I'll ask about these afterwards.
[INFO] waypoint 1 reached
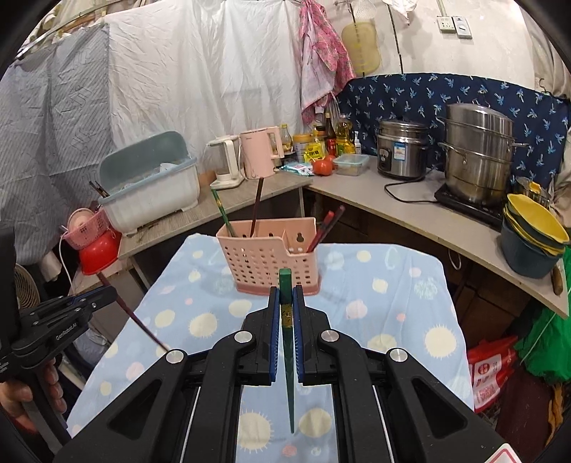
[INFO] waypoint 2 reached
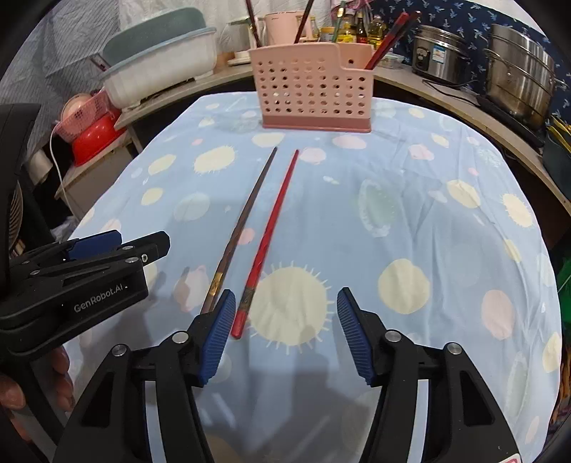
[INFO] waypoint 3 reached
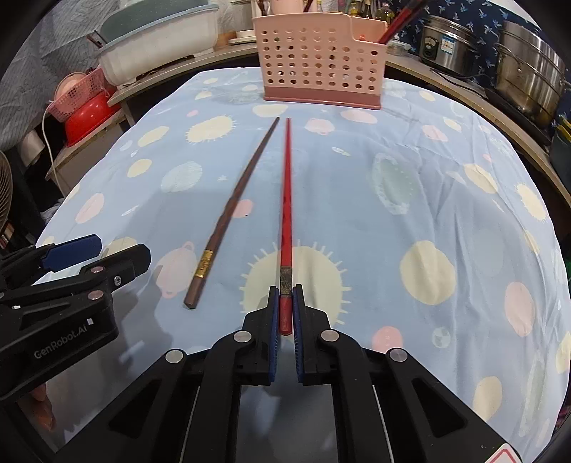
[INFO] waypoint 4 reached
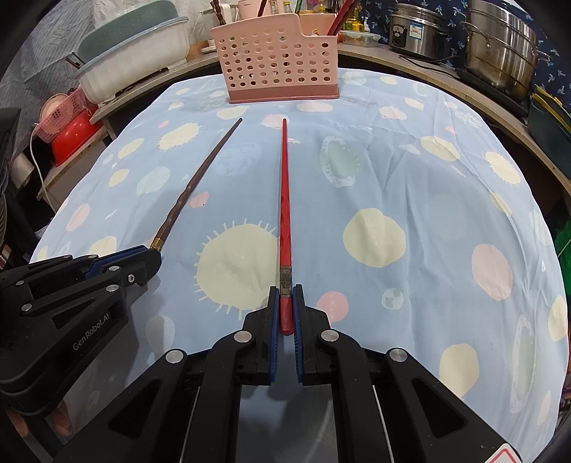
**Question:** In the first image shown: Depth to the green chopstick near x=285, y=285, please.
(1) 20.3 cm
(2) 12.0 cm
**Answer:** 2

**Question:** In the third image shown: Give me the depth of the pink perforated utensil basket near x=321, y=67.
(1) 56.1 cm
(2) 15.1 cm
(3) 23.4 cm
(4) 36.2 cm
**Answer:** 3

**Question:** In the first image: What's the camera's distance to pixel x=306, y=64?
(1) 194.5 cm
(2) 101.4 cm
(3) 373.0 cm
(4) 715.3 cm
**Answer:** 2

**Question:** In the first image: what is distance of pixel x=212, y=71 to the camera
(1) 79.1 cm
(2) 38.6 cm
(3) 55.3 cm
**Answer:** 1

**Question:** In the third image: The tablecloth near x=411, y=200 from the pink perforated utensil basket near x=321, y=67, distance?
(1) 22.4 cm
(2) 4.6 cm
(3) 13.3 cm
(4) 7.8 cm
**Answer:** 1

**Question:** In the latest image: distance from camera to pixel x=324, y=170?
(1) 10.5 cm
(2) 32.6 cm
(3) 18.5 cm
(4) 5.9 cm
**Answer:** 3

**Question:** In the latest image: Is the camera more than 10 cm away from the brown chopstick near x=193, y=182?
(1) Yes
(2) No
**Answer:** 1

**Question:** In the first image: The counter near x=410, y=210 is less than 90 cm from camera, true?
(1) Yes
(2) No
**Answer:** 1

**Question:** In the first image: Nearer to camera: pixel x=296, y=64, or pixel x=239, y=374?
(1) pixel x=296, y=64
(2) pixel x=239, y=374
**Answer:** 2

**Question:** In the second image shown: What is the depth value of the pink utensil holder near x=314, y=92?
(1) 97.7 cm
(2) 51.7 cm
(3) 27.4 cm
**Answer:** 3

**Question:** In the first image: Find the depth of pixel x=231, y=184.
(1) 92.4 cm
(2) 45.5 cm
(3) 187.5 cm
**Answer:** 1

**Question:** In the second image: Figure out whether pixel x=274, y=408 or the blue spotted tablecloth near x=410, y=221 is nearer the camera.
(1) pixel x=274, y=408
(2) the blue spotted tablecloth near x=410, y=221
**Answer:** 1

